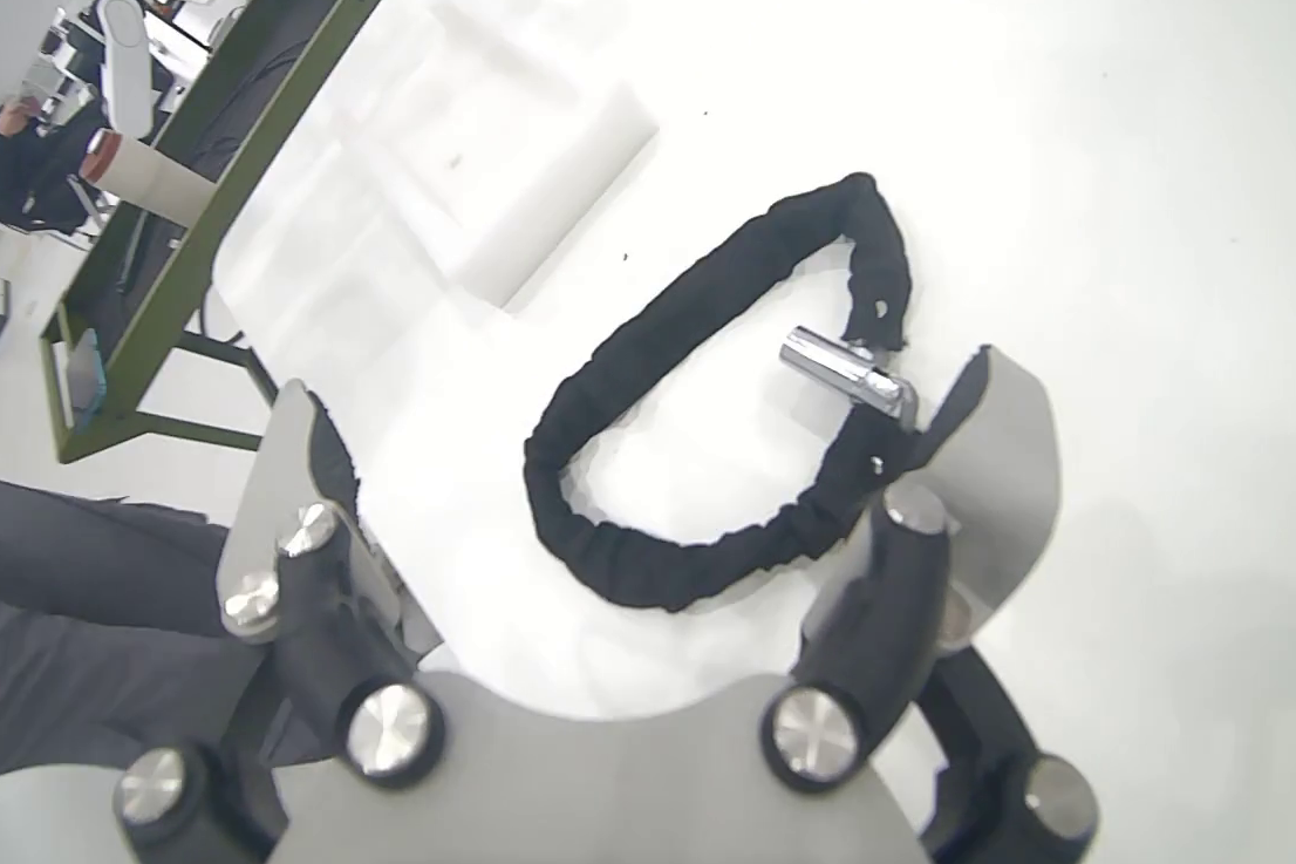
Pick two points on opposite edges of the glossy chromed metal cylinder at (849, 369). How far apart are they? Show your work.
Physical span ≈ 5.7 cm
Edges: (787, 333), (918, 409)
Span in the image = √((918 - 787)² + (409 - 333)²) = 151 px
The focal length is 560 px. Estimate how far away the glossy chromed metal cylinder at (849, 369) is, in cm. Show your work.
Distance from the camera = focal length · physical span / span in the image = 560 · 5.7 / 151 = 21.1 cm
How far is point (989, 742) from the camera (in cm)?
7.2
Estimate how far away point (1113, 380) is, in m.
0.208
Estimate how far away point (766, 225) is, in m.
0.272
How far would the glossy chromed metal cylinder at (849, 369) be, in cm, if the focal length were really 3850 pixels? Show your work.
Distance from the camera = focal length · physical span / span in the image = 3850 · 5.7 / 151 = 145.3 cm
